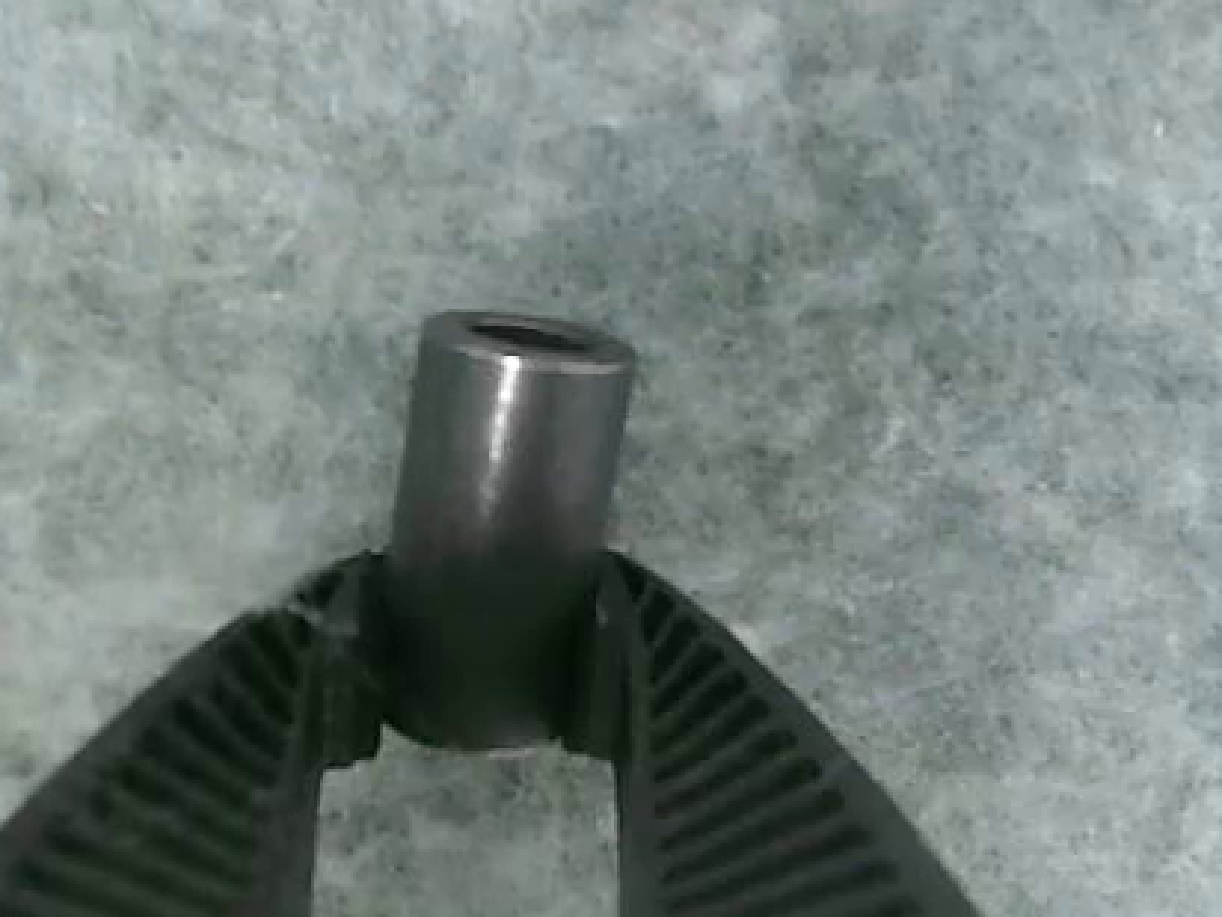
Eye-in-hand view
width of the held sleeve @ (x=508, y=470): 0.02 m
